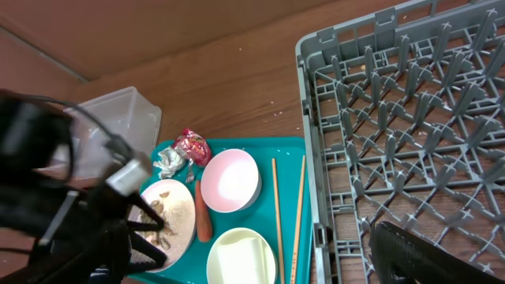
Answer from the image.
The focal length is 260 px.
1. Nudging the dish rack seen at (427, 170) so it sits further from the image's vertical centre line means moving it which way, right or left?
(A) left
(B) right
B
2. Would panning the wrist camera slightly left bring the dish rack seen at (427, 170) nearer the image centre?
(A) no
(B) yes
A
